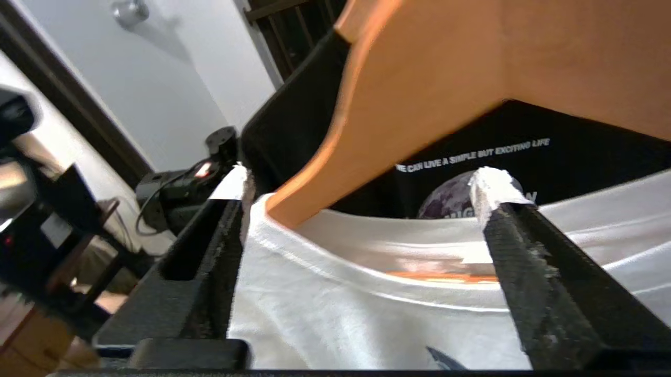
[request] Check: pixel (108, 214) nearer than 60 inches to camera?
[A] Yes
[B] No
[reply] A
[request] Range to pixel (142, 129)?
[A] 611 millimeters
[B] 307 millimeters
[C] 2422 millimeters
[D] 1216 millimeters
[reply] D
